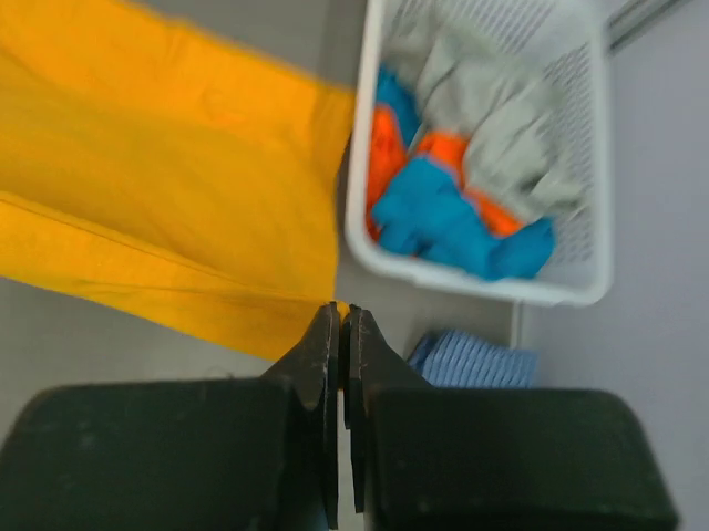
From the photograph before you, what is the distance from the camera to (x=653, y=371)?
38.8cm

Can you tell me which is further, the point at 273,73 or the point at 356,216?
the point at 273,73

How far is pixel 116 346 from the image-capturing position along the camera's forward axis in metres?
0.360

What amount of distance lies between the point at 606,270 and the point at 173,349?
403mm

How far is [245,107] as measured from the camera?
401 millimetres

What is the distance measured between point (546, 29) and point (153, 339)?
0.539 metres

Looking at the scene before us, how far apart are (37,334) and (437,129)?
14.52 inches

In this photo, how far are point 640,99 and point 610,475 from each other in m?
0.556

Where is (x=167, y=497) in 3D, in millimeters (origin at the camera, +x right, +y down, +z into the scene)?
(-13, 16, 29)

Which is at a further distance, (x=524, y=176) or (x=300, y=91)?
(x=300, y=91)

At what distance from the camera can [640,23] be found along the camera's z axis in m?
0.473

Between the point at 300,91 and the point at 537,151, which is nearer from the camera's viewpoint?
the point at 537,151

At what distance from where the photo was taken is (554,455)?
3.1cm

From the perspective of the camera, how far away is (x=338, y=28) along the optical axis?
0.483 meters

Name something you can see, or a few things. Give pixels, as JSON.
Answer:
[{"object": "shirt", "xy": [166, 210]}]

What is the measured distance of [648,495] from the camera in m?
0.029

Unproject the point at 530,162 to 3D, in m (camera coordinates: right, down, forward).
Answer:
(0.139, -0.082, 0.344)

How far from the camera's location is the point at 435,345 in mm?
407
